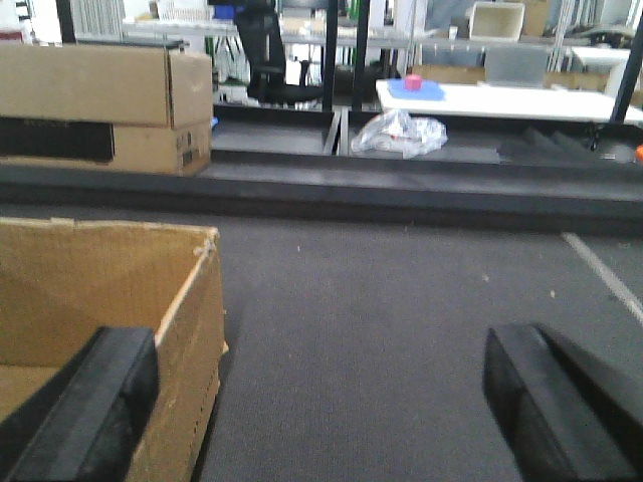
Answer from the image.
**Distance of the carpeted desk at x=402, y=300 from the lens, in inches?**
around 27.2 inches

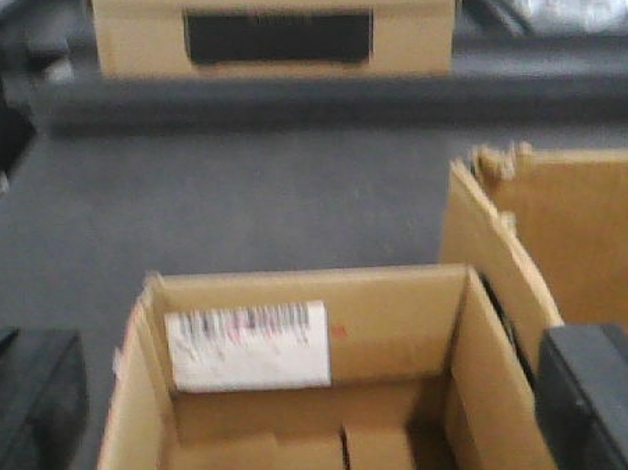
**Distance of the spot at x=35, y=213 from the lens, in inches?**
around 29.5 inches

